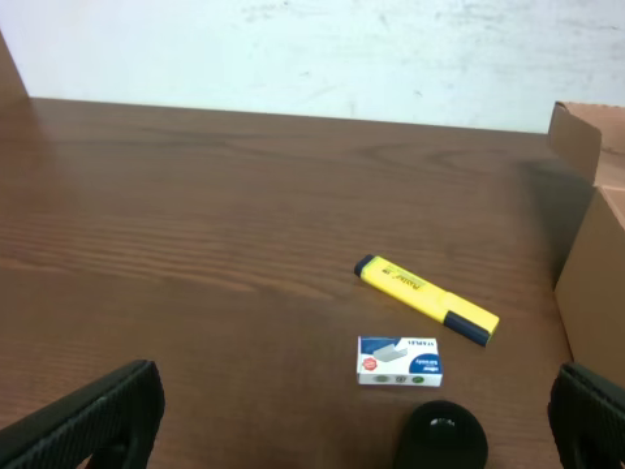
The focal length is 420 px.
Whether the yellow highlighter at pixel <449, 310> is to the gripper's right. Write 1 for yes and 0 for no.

1

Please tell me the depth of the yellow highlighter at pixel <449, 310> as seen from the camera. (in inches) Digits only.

12.0

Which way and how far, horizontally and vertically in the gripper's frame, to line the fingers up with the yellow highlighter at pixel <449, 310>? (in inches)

right 2.7; down 4.4

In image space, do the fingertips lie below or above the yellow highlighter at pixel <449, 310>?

below

